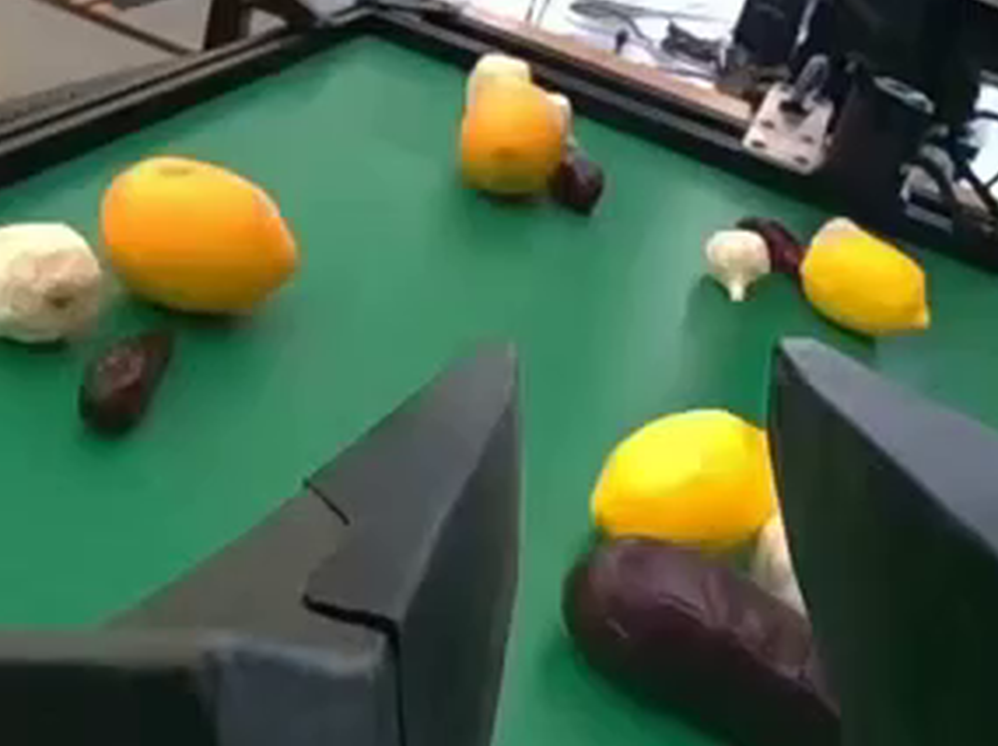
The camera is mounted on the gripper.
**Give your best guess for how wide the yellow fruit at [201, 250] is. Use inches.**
2.7

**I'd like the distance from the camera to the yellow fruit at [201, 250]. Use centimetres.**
42.3

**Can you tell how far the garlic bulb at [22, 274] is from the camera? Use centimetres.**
38.8

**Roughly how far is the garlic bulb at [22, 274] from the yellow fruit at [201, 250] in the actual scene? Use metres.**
0.062

